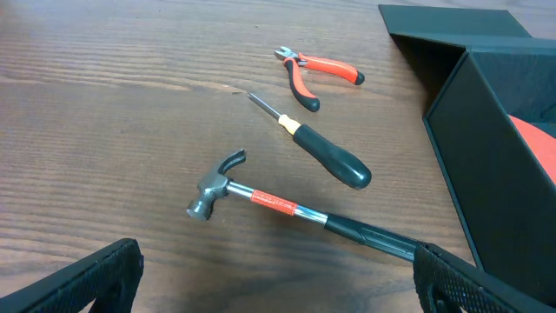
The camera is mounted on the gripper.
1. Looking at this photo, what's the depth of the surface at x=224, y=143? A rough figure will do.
26 cm
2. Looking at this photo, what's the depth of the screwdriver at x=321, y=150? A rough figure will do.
24 cm
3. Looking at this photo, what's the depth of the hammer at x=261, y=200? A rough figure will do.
21 cm
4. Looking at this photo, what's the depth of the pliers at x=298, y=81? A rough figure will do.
30 cm
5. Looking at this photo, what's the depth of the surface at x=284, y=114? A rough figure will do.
28 cm
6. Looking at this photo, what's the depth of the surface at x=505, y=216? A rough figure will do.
18 cm
